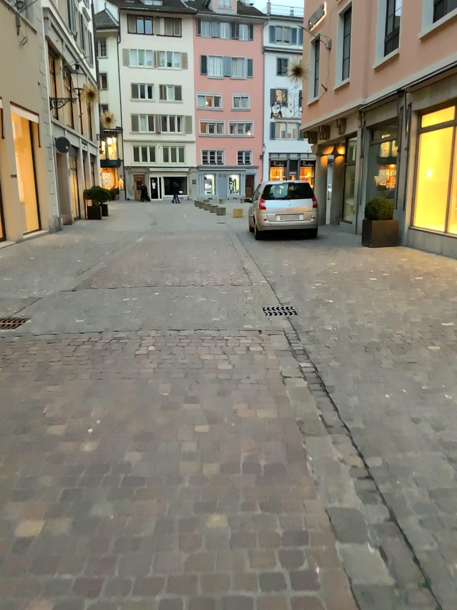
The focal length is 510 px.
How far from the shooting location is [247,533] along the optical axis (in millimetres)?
1930

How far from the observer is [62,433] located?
2729 mm

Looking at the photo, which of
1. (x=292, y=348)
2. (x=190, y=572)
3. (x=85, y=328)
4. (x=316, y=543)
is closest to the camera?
(x=190, y=572)

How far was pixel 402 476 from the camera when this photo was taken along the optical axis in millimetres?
2311

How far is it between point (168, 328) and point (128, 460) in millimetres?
2147

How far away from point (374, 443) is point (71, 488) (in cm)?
149

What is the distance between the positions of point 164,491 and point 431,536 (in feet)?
3.56

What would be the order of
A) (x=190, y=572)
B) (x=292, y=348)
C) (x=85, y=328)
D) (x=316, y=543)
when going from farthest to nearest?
1. (x=85, y=328)
2. (x=292, y=348)
3. (x=316, y=543)
4. (x=190, y=572)

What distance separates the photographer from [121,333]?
4.46 metres

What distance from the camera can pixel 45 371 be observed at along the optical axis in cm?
366

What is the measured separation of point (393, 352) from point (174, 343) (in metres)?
1.73

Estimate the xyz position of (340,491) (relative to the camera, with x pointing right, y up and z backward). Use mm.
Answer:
(491, -837, -2213)

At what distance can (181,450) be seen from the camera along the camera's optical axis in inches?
100

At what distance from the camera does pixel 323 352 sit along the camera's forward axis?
3951mm

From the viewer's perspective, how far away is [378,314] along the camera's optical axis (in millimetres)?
4785

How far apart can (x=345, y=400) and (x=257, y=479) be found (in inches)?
41.2

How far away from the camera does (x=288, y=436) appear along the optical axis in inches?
106

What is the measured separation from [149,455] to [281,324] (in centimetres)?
236

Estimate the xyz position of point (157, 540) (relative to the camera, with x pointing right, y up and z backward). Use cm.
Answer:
(-26, -90, -189)

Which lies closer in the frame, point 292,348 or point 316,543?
point 316,543

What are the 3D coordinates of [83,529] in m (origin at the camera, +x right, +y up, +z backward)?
(-0.56, -0.89, -1.97)
